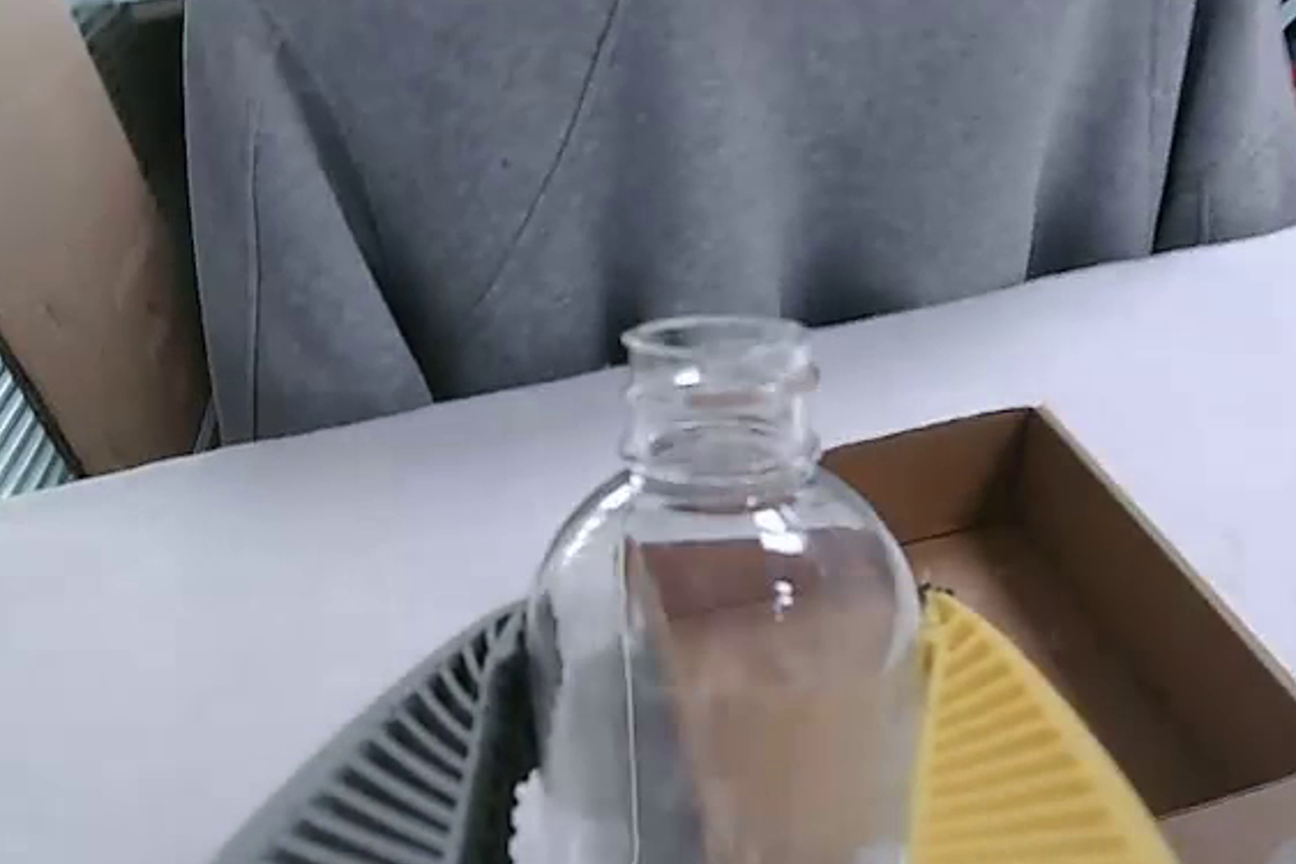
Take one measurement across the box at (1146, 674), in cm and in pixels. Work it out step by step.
True span ≈ 16.8 cm
Edge pixels: (922, 428), (1293, 835)
Span in pixels = √((1293 - 922)² + (835 - 428)²) = 551 px
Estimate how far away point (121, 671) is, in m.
0.409
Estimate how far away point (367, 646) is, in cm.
39.7
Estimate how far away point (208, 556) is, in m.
0.459
